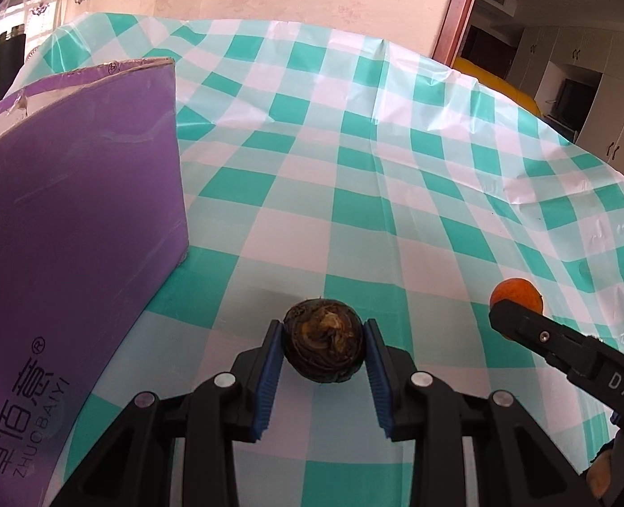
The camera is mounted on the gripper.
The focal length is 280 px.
Input: Find the depth of point (x=427, y=416).
[A] 97 mm
[B] 61 mm
[C] 154 mm
[D] 38 mm
Output: B
Input: Depth reading at point (x=358, y=204)?
[A] 251 mm
[B] 146 mm
Output: A
Input: Point (x=341, y=428) — depth?
[A] 186 mm
[B] 111 mm
[C] 40 mm
[D] 66 mm
Output: B
Input: Could you estimate how far point (x=195, y=44) is from the camera?
[A] 161 mm
[B] 348 mm
[C] 749 mm
Output: B
Input: Which one is closer to the lens, point (x=381, y=41) or point (x=531, y=315), in this image?
[A] point (x=381, y=41)
[B] point (x=531, y=315)
Output: B
Input: How far off is point (x=427, y=416) from point (x=531, y=315)?
[A] 96 mm
[B] 145 mm
Output: A
Input: Estimate the camera's range to point (x=366, y=39).
[A] 374 mm
[B] 549 mm
[C] 807 mm
[D] 1187 mm
Output: A
